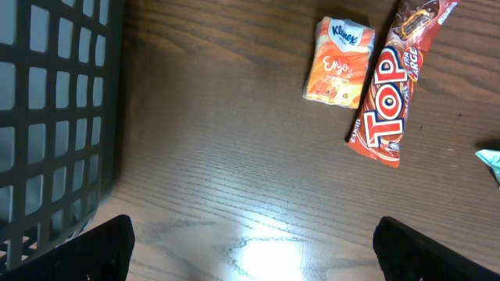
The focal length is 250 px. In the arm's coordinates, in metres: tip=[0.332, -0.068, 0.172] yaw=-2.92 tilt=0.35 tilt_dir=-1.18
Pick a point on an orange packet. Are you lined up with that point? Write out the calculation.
Orange packet: at (344, 37)
Going straight down, the gripper lands at: (261, 153)
Gap right in the picture ≈ 0.073 m
Gap up in the picture ≈ 0.112 m
Picture right, in the arm's axes = (cos(yaw), sin(yaw)) = (cos(-2.92), sin(-2.92)) = (-0.976, -0.220)
Picture up, in the arm's axes = (-sin(yaw), cos(yaw)) = (0.220, -0.976)
Move = gap right * picture right + gap up * picture up = 0.073 * (-0.976, -0.220) + 0.112 * (0.220, -0.976) = (-0.047, -0.125) m
Target = tip + move = (0.332, -0.068) + (-0.047, -0.125) = (0.285, -0.193) m
Distance to move = sqrt((-0.047)^2 + (-0.125)^2) = 0.134 m
Lined up (within 0.02 m)? 0.134 >= 0.02, so no
